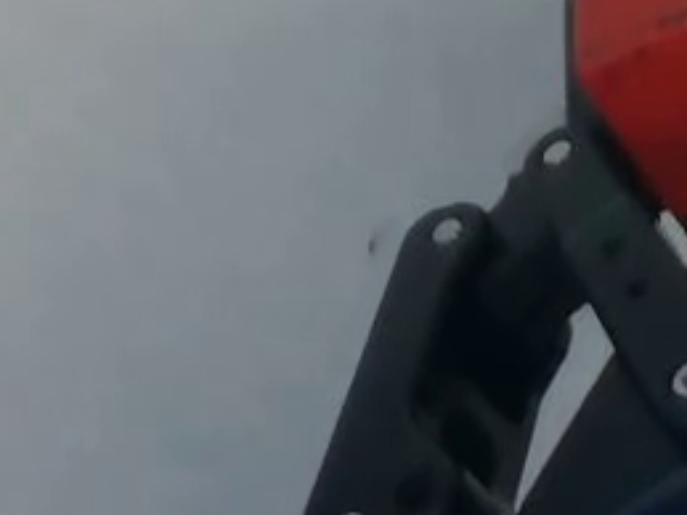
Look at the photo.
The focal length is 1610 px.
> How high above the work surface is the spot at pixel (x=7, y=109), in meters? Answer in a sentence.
It's 0.000 m up.
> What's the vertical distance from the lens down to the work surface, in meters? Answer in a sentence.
The camera is at 0.367 m.
